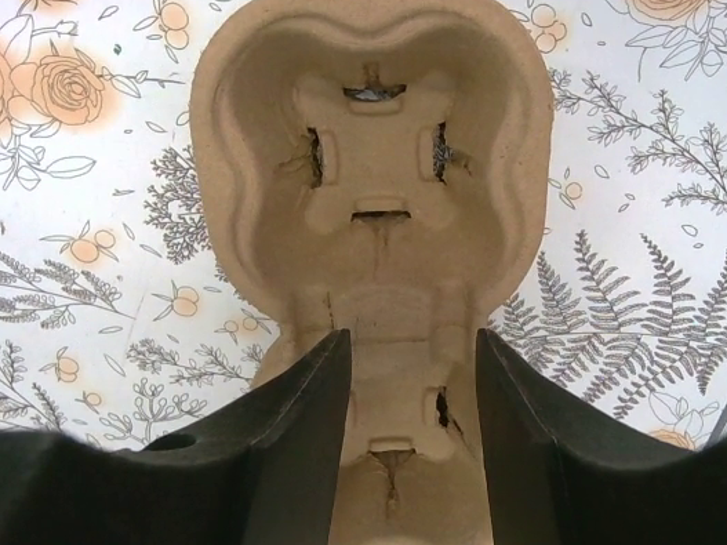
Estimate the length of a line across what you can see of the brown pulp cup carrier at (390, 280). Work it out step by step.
True size: about 8.9 cm
Edge pixels: (231, 280), (520, 280)
Apparent size = 520 - 231 = 289 px
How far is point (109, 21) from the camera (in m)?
0.204
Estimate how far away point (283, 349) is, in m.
0.175
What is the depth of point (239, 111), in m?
0.155
